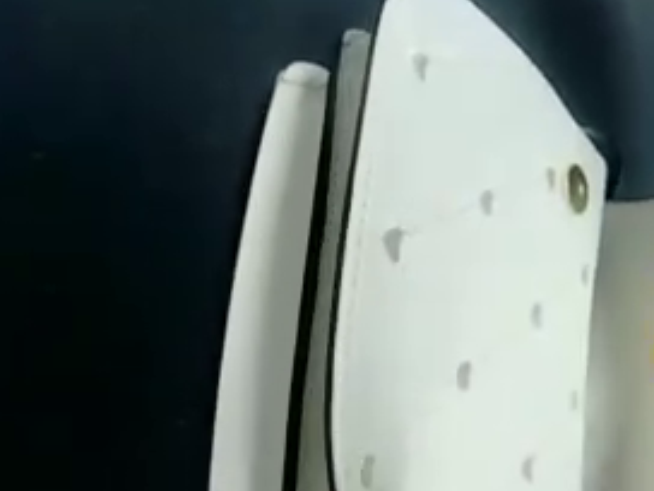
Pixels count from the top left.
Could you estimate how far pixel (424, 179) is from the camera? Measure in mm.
About 126 mm.

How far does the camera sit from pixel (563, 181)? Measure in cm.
About 18.2 cm.

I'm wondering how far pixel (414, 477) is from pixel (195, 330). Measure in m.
About 0.071 m.

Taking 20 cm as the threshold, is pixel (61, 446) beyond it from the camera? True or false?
False.

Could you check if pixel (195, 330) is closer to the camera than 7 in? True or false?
True.

